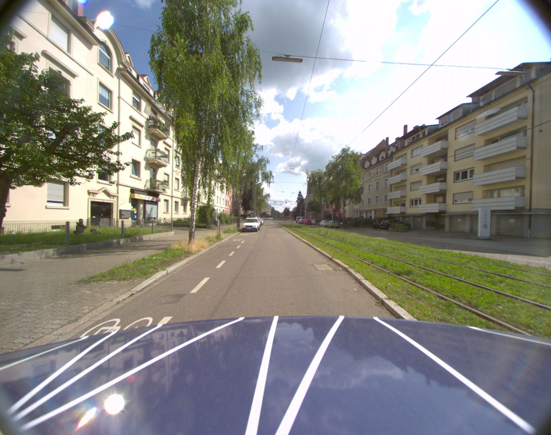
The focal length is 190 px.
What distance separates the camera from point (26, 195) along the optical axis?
10.3 m

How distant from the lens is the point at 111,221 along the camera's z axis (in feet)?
52.9

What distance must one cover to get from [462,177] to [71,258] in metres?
38.0

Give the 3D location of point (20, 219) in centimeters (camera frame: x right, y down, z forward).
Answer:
(-1321, -3, 997)

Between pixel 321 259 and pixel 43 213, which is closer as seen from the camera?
pixel 321 259

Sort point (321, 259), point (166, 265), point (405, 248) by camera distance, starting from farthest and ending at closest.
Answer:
point (405, 248) → point (321, 259) → point (166, 265)

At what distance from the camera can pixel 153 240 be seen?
11.6 meters

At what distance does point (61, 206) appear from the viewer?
12231 mm

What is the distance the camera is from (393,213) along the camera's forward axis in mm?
35611

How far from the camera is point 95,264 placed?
612 cm

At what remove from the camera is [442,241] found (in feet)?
53.9

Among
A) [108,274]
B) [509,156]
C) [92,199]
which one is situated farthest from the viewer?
[509,156]

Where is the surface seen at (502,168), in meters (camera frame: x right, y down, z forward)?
(24.02, -5.38, 20.56)

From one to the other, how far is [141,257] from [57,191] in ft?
33.1

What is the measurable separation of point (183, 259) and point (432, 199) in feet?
116

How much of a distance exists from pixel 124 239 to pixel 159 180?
15383mm

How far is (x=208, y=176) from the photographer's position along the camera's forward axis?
33.4 feet

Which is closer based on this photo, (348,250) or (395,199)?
(348,250)

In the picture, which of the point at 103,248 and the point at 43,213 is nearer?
the point at 103,248

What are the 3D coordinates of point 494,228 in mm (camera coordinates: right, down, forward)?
(23264, 953, 20694)

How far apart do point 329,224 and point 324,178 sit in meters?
10.4

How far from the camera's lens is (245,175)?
71.6 feet

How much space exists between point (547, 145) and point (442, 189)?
9298 mm
